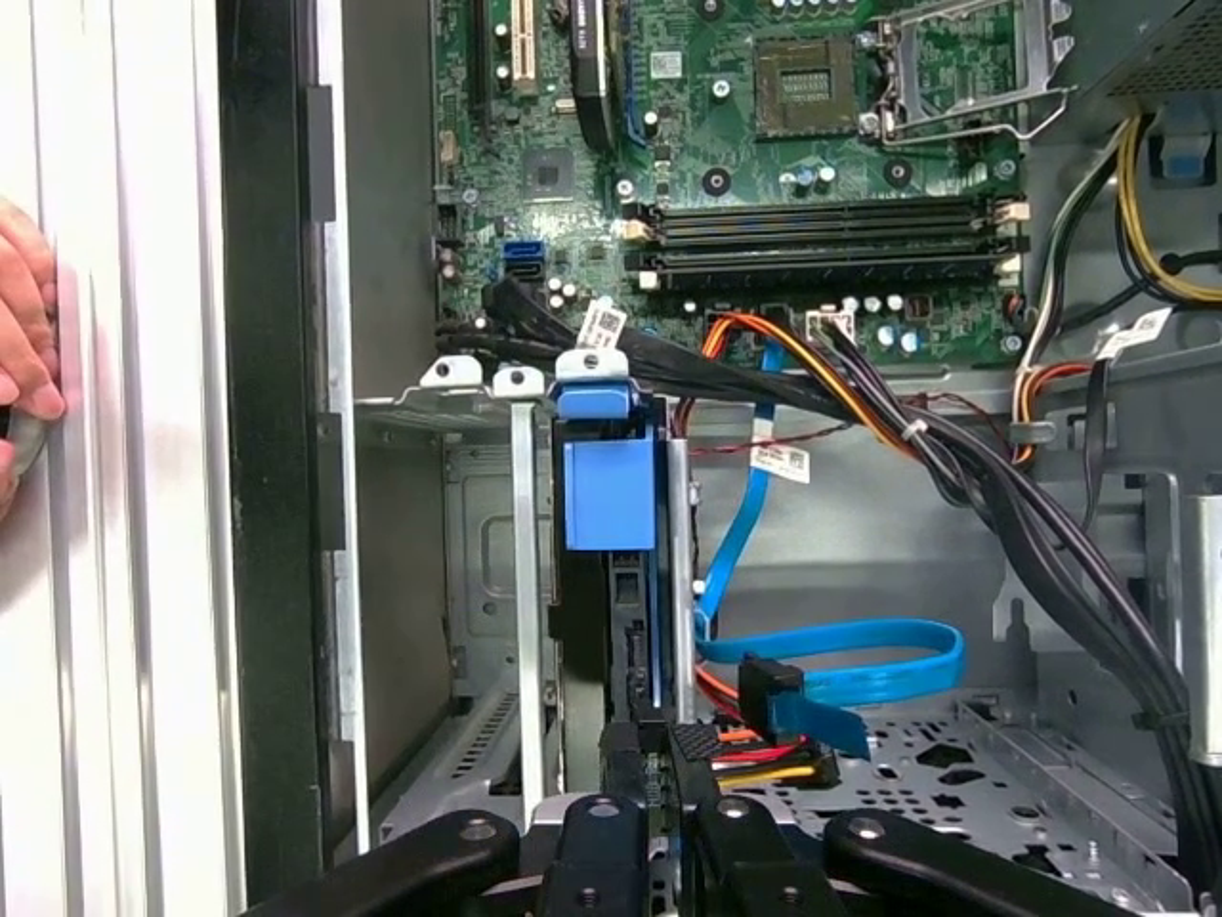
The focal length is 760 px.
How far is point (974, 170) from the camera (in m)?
0.31
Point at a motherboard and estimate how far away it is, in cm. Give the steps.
Pixel: (690, 161)
Endpoints: (438, 184), (1020, 184)
Apparent size = 1020 - 438 = 582 px
Physical size ~ 24.4 cm
Depth = focal length * physical size / apparent size = 760 * 24.4 / 582 = 31.9 cm
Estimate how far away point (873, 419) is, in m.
0.26
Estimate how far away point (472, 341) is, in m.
0.30
